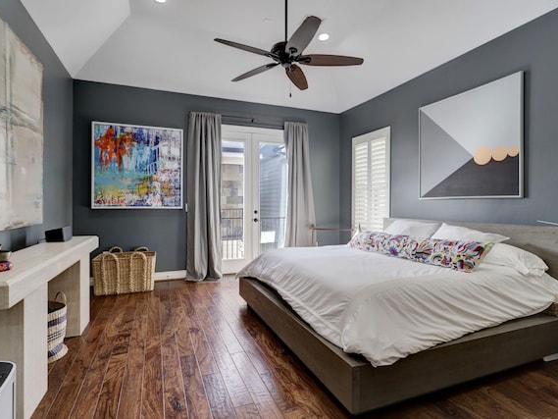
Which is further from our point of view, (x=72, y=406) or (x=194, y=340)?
(x=194, y=340)

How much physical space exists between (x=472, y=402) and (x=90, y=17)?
4.41 metres

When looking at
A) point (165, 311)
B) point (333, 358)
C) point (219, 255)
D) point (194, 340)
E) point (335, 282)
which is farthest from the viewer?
point (219, 255)

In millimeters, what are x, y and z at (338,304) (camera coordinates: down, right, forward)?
(572, 359, 1924)

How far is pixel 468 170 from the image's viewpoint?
11.2 ft

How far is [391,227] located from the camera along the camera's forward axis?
3896 millimetres

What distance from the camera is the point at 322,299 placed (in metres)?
2.09

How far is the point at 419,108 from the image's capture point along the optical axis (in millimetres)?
4012

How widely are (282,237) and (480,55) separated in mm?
3492

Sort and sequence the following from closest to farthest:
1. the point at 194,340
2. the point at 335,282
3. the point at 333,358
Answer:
the point at 333,358
the point at 335,282
the point at 194,340

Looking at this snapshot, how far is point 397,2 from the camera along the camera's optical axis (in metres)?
3.22

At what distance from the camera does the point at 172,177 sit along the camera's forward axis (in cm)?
455

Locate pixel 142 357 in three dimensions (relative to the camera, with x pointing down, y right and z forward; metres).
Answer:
(1.10, -1.01, 2.36)

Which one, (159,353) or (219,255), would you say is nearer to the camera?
(159,353)

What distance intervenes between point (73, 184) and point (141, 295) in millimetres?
1725

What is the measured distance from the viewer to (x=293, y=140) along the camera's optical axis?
5.22 m

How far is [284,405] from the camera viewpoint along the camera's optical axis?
1.82 m

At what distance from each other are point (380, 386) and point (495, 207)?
7.73 feet

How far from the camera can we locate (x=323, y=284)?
217 cm

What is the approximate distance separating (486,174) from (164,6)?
3745mm

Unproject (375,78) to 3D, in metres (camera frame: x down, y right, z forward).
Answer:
(-1.81, 1.32, 4.42)

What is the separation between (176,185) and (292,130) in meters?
2.06
